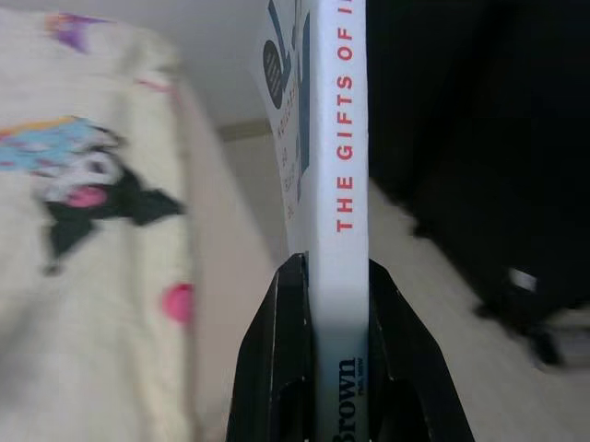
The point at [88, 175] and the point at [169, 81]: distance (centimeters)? around 27.3cm
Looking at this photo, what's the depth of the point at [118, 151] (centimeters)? around 51.0cm
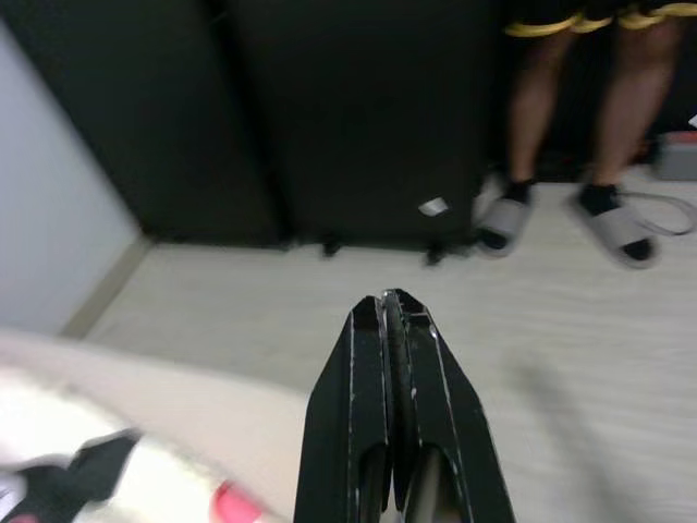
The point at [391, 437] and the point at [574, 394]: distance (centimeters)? around 93.1cm
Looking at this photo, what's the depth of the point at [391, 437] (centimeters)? around 7.1cm
